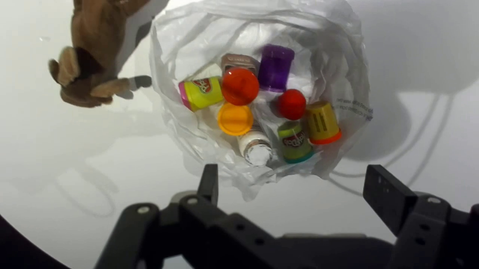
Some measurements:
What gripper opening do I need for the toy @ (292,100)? 4.3 centimetres
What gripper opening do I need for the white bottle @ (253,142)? 4.5 centimetres
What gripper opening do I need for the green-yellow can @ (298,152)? 4.1 centimetres
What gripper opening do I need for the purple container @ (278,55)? 4.2 centimetres
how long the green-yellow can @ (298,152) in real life 6.7 centimetres
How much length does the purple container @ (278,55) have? 6.3 centimetres
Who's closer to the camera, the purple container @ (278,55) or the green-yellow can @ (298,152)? The purple container
